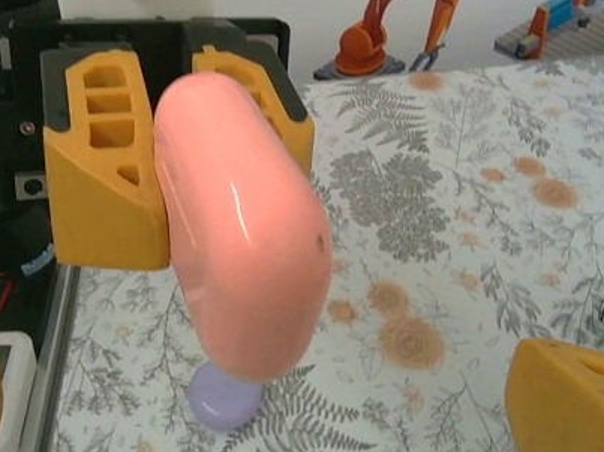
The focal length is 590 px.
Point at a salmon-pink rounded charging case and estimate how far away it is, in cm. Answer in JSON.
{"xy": [251, 235], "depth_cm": 9.3}
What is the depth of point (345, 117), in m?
0.662
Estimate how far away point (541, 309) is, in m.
0.445
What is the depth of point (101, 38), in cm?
18.3
